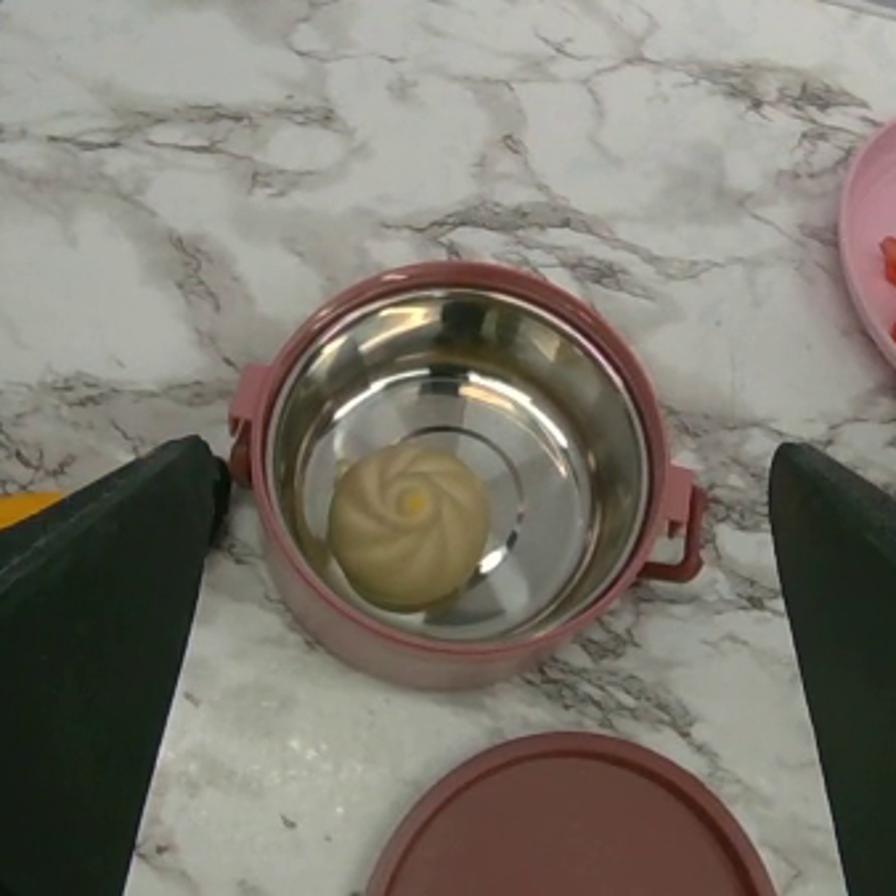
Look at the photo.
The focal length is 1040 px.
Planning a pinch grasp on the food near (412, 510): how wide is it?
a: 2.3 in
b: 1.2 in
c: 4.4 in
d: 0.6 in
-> a
